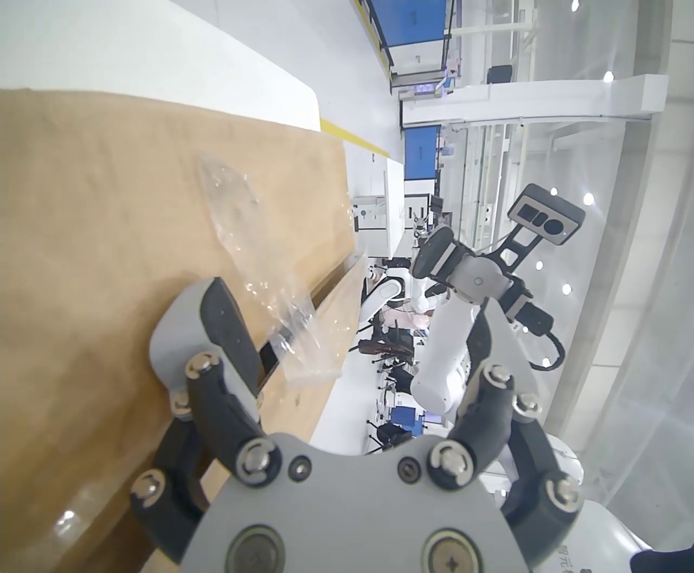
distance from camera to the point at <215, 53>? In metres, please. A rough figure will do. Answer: 0.29 metres from the camera.
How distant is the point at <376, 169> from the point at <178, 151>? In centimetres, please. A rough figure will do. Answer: Roughly 435 centimetres in a straight line.
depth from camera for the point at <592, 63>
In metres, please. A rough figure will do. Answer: The point at <592, 63> sits about 3.66 metres away.
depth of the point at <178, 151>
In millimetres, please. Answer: 88 millimetres, roughly.
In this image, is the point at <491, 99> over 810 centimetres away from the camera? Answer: No.
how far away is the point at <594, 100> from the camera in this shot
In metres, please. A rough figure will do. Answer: The camera is 3.63 metres from the point at <594, 100>.
